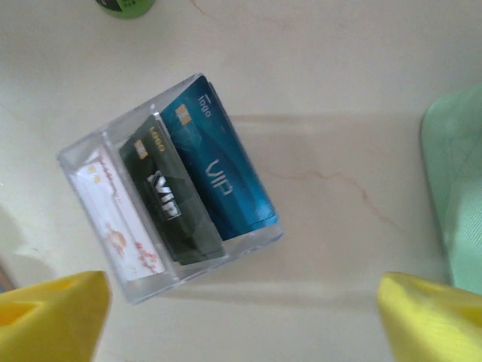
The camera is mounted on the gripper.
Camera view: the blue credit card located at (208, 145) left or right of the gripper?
Left
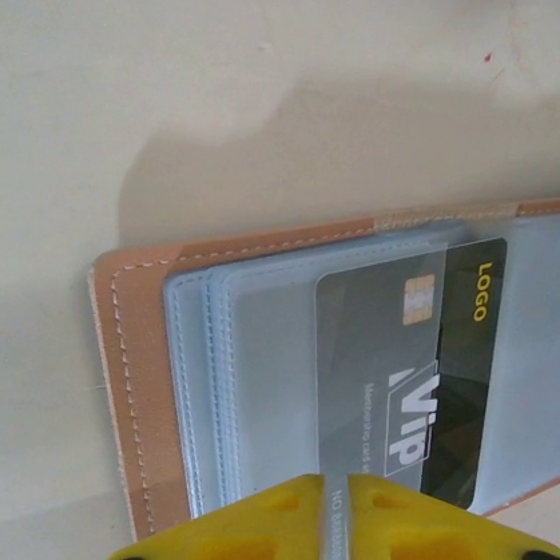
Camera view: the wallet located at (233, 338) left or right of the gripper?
Left
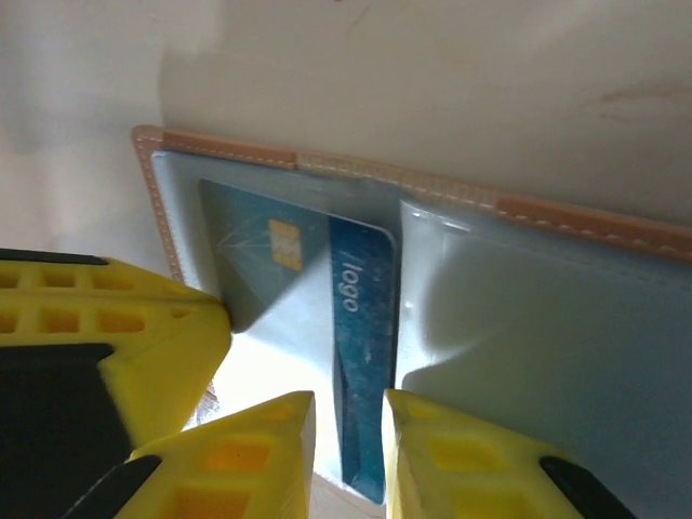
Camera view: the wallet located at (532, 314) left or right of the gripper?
Right
